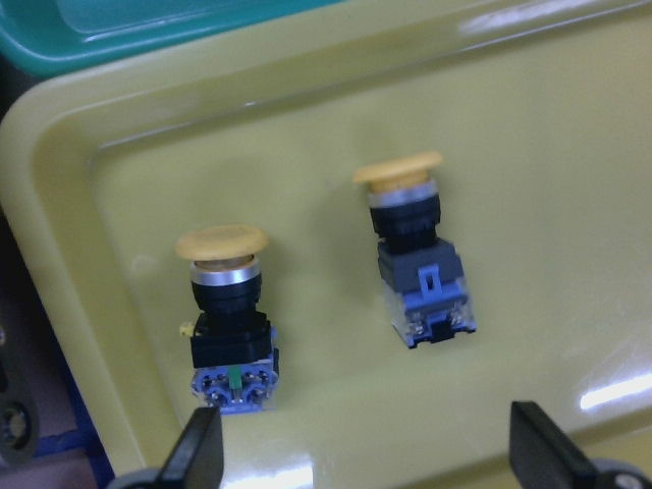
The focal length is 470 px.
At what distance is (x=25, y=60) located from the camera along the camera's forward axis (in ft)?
0.567

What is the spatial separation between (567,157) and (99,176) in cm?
21.2

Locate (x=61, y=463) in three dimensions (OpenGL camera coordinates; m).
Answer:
(-0.131, -0.108, -0.232)

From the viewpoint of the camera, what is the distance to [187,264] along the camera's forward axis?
8.55 inches

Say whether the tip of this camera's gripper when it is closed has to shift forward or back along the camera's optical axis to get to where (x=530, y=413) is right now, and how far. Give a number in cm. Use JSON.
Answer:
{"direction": "back", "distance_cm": 2.6}

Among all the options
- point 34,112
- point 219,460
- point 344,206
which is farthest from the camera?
point 344,206

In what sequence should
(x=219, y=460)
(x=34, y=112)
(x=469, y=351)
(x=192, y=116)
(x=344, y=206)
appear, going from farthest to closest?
(x=469, y=351), (x=344, y=206), (x=192, y=116), (x=34, y=112), (x=219, y=460)

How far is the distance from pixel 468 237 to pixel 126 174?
0.158m

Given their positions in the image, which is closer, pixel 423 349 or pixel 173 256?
pixel 173 256

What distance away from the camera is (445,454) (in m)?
0.249

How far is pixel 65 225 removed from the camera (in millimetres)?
188

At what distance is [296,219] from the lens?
218 millimetres

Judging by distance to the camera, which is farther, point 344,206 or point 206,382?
point 344,206

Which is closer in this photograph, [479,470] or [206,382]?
[206,382]

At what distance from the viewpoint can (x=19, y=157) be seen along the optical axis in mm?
174

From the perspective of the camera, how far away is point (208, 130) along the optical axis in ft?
0.673

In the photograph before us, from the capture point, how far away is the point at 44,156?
17.9 cm

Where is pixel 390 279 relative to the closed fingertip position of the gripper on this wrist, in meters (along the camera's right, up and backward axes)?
(0.015, 0.043, -0.039)

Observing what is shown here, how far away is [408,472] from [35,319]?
193 mm

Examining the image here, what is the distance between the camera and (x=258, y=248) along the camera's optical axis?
0.195m

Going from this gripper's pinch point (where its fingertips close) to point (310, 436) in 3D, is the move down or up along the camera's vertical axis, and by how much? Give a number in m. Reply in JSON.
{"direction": "down", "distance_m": 0.040}

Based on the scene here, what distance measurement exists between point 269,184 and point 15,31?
110 millimetres

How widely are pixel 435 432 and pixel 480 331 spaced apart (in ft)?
0.192

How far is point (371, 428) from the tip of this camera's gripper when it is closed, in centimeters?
9.1

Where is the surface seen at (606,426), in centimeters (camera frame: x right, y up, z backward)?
(15.0, -9.8, -25.4)

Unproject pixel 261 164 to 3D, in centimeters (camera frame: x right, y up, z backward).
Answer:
(-3.0, 3.6, -21.1)

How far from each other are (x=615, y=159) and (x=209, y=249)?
19.3 cm
